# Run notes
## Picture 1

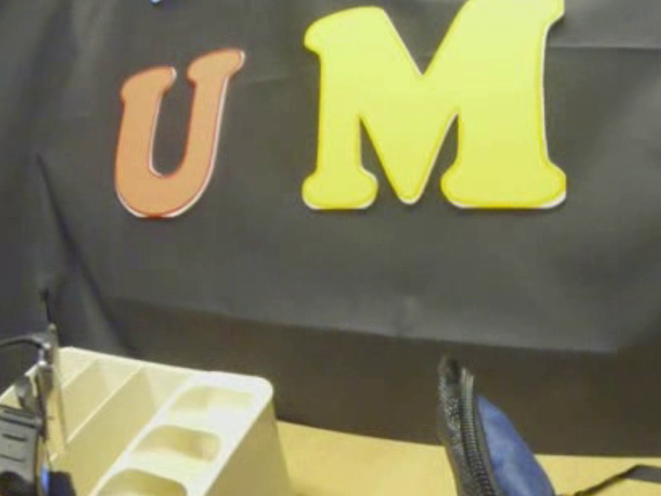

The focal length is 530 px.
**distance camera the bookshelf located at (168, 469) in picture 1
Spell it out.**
Forty-one centimetres.

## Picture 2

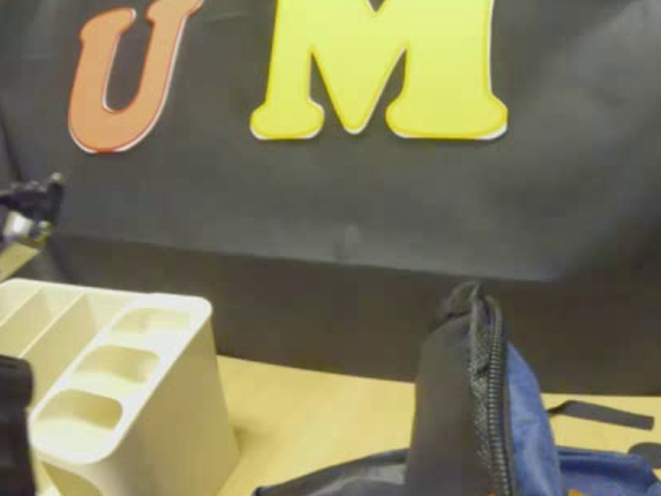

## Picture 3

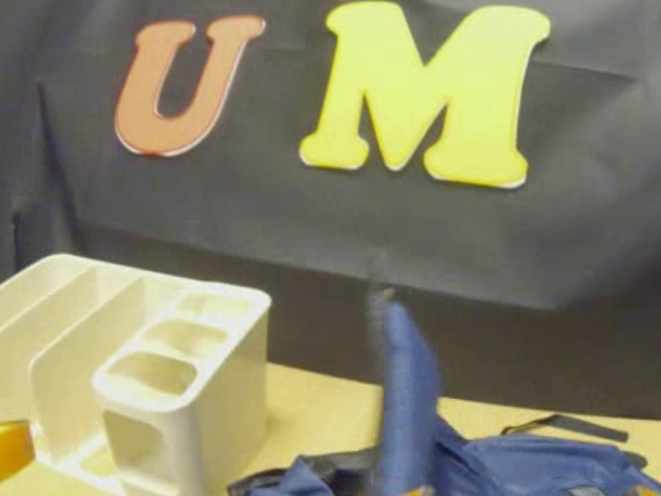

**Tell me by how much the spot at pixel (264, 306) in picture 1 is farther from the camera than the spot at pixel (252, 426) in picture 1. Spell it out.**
Thirty-five centimetres.

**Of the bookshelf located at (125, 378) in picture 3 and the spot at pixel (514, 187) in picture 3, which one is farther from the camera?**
The spot at pixel (514, 187) in picture 3.

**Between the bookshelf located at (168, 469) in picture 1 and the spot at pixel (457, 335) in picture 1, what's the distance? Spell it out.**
Thirty-seven centimetres.

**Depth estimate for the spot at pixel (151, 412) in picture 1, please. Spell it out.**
Fifty-four centimetres.

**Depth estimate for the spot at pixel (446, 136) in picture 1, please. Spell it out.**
Sixty-one centimetres.

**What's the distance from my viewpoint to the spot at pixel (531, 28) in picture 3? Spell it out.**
Sixty-eight centimetres.

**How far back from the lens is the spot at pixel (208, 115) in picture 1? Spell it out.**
Eighty-one centimetres.

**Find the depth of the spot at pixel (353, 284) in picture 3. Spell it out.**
Seventy-eight centimetres.

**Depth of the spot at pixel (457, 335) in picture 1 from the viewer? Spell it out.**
Sixty centimetres.

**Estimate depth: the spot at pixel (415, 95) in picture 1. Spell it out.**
Sixty-three centimetres.

